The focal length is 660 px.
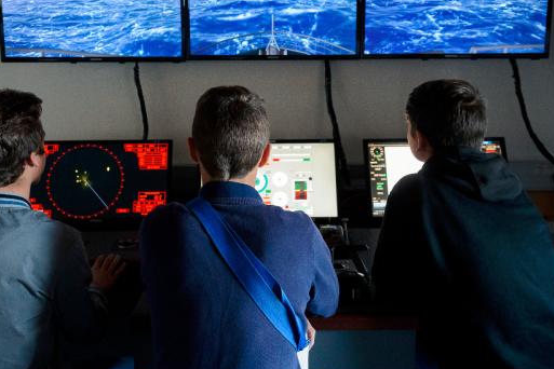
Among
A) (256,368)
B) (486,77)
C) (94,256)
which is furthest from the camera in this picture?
(486,77)

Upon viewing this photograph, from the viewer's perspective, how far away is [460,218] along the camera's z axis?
1.47 metres

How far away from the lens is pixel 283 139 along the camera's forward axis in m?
2.41

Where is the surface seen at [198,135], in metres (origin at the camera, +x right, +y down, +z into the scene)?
(-0.16, -0.10, 1.29)

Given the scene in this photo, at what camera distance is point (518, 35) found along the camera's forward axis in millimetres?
2408

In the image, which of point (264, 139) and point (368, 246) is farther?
point (368, 246)

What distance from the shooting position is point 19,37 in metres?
2.30

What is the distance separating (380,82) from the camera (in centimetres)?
265

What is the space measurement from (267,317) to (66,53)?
158 centimetres

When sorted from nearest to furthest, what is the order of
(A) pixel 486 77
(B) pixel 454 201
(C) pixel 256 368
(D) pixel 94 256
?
(C) pixel 256 368 → (B) pixel 454 201 → (D) pixel 94 256 → (A) pixel 486 77

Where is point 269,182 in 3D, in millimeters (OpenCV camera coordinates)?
(-28, -6, 2372)

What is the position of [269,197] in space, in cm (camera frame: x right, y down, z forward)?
(-3, 5, 237)

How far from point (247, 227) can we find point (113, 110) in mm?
1607

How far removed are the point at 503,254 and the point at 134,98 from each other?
166cm

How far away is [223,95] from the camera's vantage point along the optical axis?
1.29 m

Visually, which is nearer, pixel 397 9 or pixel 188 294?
pixel 188 294

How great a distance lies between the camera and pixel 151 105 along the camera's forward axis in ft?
8.61

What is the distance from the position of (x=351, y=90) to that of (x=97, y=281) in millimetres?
1413

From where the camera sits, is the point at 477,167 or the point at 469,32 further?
the point at 469,32

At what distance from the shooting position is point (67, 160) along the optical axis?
2.36 metres

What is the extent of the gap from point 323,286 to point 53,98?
66.9 inches

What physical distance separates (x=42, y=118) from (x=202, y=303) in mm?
1747

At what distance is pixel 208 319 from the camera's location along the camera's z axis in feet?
3.71
